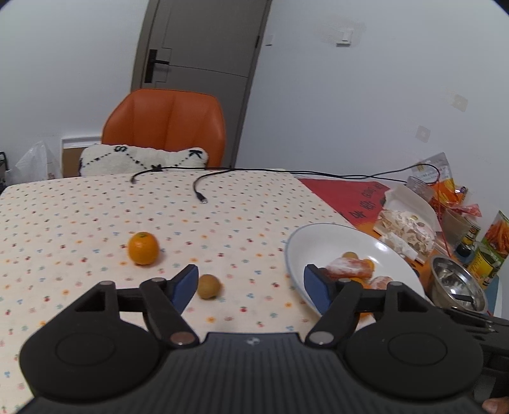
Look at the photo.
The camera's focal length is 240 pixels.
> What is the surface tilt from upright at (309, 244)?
49 degrees
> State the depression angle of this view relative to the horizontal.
27 degrees
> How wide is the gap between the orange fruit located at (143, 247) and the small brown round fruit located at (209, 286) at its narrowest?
6.1 centimetres
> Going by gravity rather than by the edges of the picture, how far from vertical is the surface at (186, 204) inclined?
90 degrees
